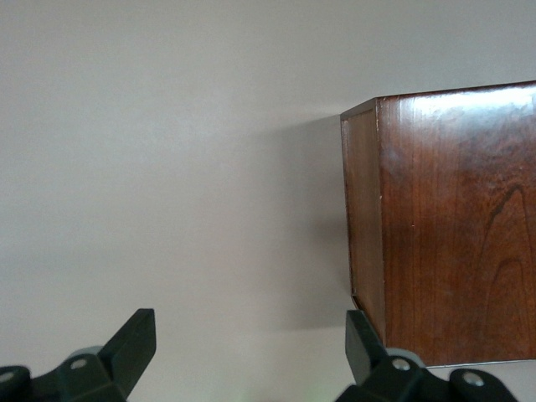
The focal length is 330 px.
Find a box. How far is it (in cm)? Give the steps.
Pixel: (444, 217)
Endpoints: (437, 91), (454, 363)
Apparent size = √((454 − 437)² + (363 − 91)²) = 273 px
Real size ≈ 33.9 cm
Distance = focal length × real size / apparent size = 330 × 33.9 / 273 = 41.0 cm
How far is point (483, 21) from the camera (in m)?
0.54
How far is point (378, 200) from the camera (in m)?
0.39
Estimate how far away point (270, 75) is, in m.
0.56
